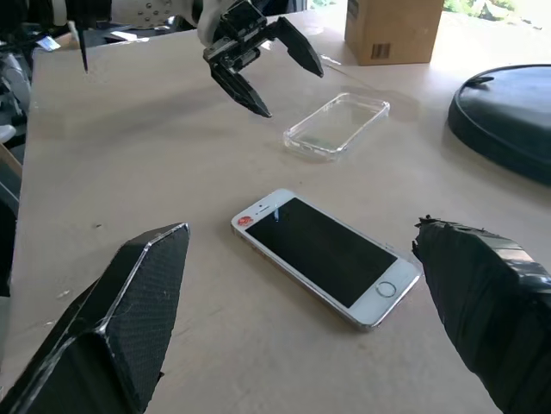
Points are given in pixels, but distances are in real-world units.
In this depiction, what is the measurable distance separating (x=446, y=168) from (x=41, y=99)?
0.485 m

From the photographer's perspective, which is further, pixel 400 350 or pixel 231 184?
pixel 231 184

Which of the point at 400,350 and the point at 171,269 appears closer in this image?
the point at 171,269

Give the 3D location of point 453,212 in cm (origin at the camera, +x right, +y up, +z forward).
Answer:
(13.0, -0.4, 24.4)

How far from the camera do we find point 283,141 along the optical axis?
329mm

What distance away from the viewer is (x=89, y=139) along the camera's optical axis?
35.1 cm

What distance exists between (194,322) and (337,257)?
93mm

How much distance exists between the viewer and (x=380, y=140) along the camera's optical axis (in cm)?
32.3

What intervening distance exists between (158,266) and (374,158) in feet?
0.848

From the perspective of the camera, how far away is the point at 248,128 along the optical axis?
0.351 metres

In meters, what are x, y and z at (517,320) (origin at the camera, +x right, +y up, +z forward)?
(0.045, -0.021, 0.063)

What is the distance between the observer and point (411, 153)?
304 millimetres

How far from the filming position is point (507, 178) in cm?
27.0

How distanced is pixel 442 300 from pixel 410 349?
10.0cm

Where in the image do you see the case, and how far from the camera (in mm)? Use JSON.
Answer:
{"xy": [337, 125], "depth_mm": 346}

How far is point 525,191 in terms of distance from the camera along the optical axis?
257 millimetres

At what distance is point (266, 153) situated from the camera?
314 mm

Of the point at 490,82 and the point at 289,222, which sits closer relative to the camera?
the point at 289,222

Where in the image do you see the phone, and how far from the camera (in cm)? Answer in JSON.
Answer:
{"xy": [327, 257], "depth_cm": 21.3}
